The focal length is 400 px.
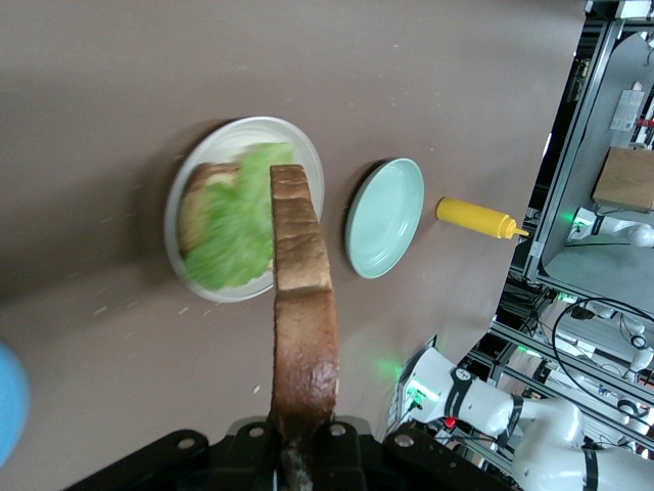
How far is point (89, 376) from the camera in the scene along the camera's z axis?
364mm

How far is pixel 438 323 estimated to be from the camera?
111.2 centimetres

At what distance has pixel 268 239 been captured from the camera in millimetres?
435

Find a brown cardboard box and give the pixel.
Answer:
[625, 176]

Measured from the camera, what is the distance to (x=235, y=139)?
38.6 centimetres

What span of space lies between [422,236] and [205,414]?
533 millimetres

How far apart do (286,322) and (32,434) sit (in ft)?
1.207

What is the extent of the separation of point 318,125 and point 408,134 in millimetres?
220

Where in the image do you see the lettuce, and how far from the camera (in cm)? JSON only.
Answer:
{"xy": [233, 230], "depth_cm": 39.5}

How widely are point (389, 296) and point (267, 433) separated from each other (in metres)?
0.698

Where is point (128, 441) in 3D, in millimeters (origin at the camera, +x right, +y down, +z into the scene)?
(-218, 206, 423)

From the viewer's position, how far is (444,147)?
0.758m

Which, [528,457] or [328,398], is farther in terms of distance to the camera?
[528,457]

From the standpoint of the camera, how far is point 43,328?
1.049 ft

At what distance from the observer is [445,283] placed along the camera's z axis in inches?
40.71

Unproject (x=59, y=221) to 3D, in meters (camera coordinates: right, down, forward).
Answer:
(-0.209, -0.022, 0.303)

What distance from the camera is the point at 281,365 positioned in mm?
105

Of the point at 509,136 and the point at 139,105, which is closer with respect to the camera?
the point at 139,105

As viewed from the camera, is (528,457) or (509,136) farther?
(509,136)
